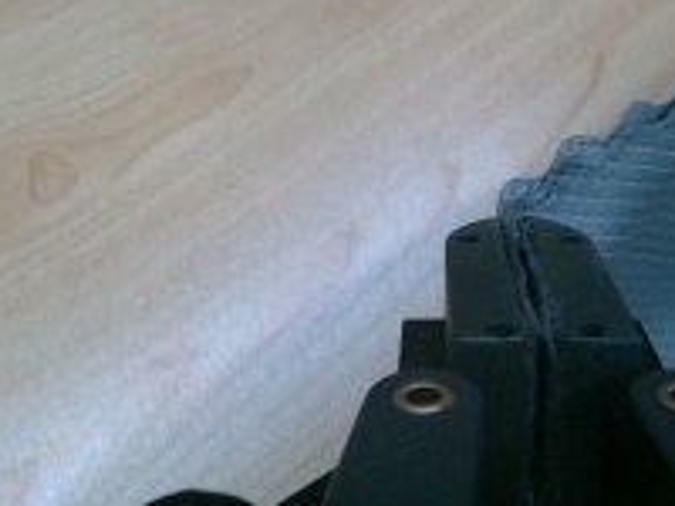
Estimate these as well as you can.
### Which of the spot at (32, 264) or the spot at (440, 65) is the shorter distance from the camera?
the spot at (32, 264)

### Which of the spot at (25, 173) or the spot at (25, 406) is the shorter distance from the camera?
the spot at (25, 406)

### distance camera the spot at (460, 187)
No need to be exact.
19 cm

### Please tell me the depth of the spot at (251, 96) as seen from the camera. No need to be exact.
20 cm

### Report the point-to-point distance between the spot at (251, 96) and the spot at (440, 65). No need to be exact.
5 cm

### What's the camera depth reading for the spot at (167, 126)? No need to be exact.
19 cm

